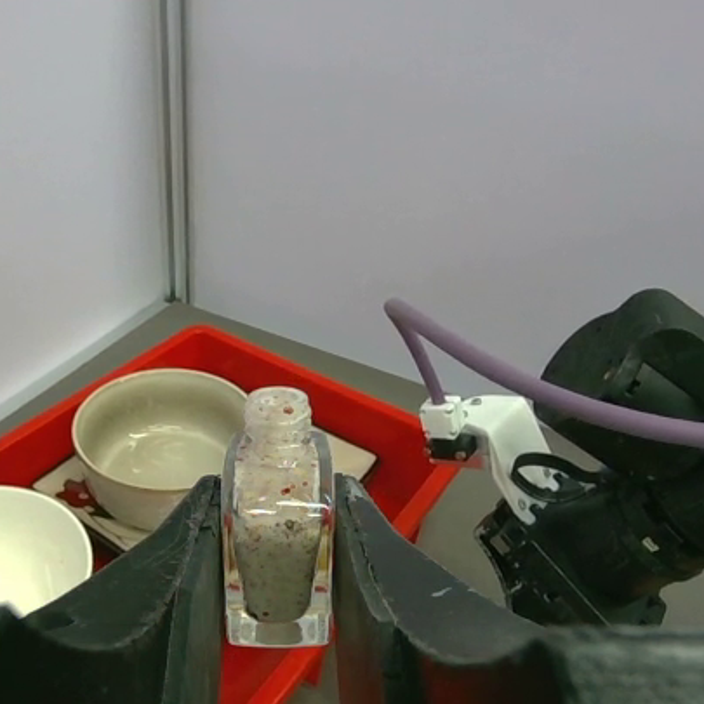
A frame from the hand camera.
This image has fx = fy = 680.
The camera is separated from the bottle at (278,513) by 4.8in.
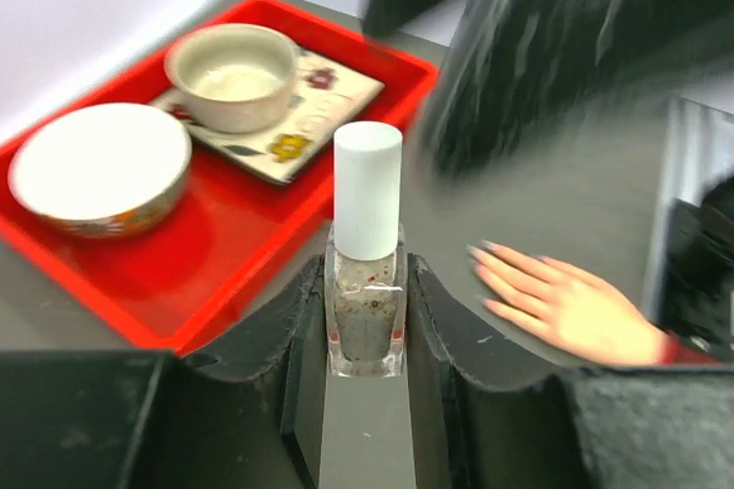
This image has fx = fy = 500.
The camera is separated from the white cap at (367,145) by 4.2in.
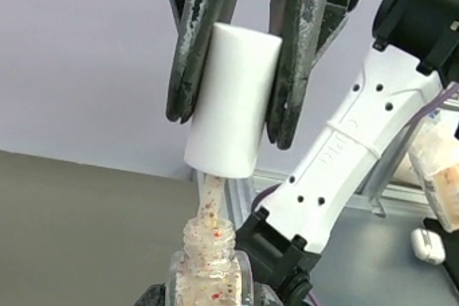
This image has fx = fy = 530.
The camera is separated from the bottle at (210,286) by 4.9in.
